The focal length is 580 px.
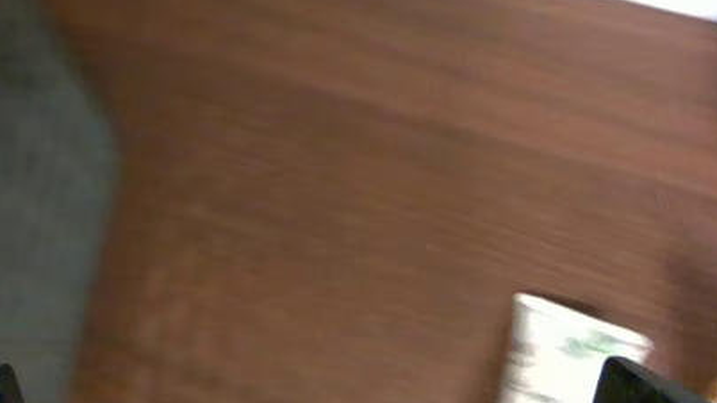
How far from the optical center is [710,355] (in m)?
0.43

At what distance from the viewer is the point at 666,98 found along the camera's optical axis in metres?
0.48

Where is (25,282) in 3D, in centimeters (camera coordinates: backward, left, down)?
(-30.4, 18.2, 4.5)

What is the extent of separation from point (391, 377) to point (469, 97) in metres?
0.23

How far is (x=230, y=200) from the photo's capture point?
1.452 feet

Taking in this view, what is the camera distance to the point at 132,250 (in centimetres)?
42.9

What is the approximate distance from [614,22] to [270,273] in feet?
1.15

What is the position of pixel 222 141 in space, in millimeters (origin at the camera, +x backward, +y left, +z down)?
(-454, 109, -48)

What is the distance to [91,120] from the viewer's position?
0.37 m

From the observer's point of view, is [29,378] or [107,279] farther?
[107,279]

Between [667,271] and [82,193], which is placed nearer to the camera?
[82,193]

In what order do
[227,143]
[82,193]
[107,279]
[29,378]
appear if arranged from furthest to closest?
[227,143]
[107,279]
[82,193]
[29,378]

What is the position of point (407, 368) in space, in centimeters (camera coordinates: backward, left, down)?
(-41.6, -3.4, 11.8)

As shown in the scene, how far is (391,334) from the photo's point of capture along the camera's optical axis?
42.2cm

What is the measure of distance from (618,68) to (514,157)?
4.66 inches

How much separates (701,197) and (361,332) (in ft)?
0.92

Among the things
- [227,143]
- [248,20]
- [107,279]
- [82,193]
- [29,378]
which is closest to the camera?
[29,378]

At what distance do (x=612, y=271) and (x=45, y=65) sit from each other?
0.40 meters

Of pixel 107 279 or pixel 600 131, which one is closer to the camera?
pixel 107 279

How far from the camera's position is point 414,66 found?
1.570 ft

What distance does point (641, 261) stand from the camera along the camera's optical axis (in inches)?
17.44

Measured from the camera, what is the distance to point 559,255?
1.449ft

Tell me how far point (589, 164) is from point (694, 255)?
99mm
